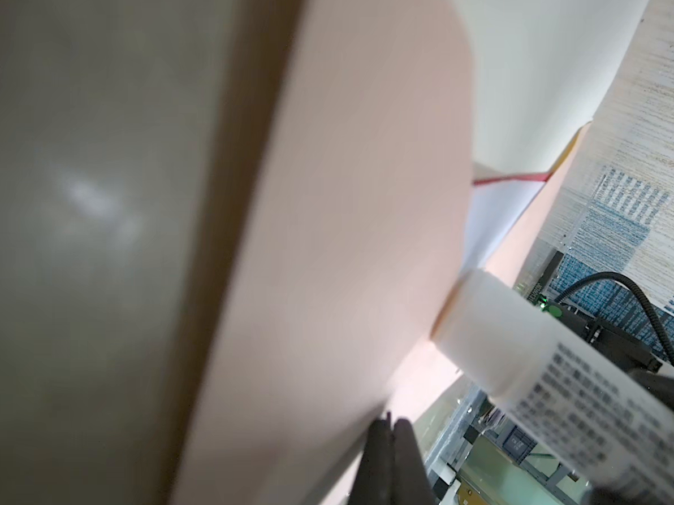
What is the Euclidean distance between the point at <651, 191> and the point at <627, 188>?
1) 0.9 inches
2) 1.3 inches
2
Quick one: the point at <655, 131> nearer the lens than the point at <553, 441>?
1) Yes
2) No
2
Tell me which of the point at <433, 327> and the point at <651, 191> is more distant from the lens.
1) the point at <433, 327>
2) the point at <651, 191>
2
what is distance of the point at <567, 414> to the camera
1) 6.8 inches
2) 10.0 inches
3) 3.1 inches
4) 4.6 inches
3
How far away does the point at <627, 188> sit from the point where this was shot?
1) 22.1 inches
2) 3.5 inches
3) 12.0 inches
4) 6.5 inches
1
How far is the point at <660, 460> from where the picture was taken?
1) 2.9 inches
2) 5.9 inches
1
